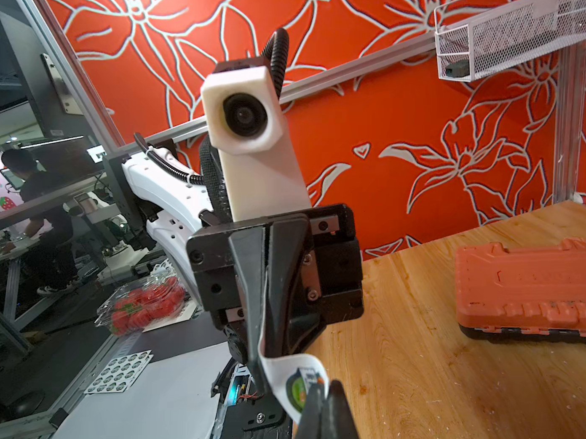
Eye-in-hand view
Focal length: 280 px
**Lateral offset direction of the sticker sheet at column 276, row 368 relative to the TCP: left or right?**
Left, as far as I can tell.

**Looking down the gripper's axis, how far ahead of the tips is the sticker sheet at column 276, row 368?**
Roughly 0.007 m ahead of the tips.

